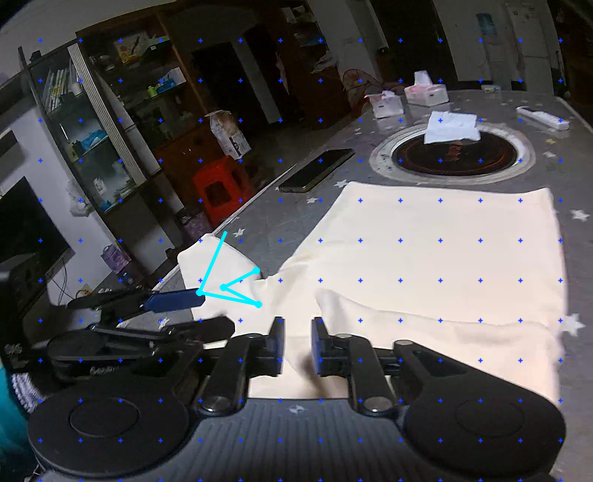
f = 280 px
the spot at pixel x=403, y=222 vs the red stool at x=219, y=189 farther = red stool at x=219, y=189
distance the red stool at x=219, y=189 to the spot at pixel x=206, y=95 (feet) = 3.4
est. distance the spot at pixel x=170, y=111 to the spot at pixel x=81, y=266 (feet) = 4.9
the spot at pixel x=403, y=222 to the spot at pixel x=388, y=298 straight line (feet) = 0.4
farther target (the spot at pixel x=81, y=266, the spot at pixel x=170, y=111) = spot at pixel x=170, y=111
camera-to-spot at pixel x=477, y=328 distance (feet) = 0.5
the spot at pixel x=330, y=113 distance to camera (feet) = 11.6
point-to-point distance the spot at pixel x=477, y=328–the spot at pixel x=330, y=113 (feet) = 13.1
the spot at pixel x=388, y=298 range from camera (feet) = 0.7
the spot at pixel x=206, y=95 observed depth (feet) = 6.9
